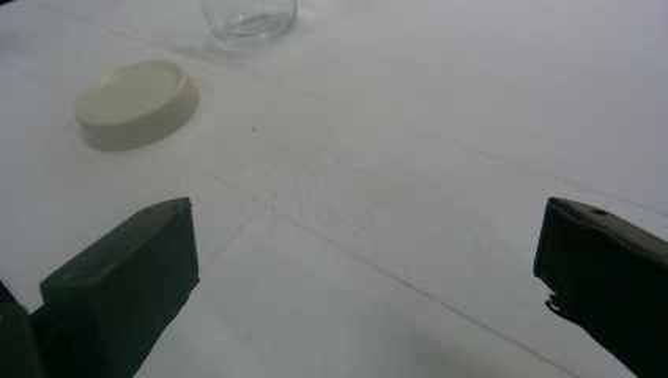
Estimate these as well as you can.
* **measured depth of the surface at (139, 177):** 21.8 centimetres
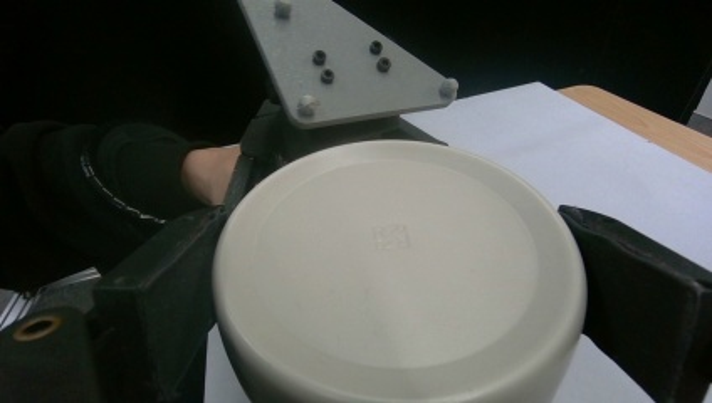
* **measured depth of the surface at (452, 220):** 8.2 centimetres
